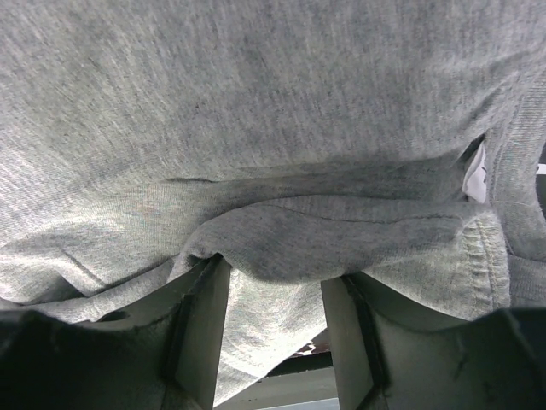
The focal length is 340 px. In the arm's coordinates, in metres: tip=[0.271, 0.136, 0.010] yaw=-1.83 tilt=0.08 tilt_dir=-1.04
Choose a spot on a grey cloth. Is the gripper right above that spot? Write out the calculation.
Grey cloth: pixel (291, 138)
Going straight down, the gripper lands at: (272, 250)
Gap right in the image: about 0.008 m
Gap up in the image: about 0.057 m
Image right, in the arm's axes = (cos(yaw), sin(yaw)) = (cos(-1.83), sin(-1.83)) = (-0.256, -0.967)
Image up, in the arm's axes = (-sin(yaw), cos(yaw)) = (0.967, -0.256)
Move = gap right * image right + gap up * image up = 0.008 * (-0.256, -0.967) + 0.057 * (0.967, -0.256) = (0.053, -0.022) m
Goal = tip + move = (0.271, 0.136) + (0.053, -0.022) = (0.324, 0.114) m
Distance to move = sqrt(0.053^2 + (-0.022)^2) = 0.057 m
Lined up (within 0.02 m)? 0.057 >= 0.02, so no
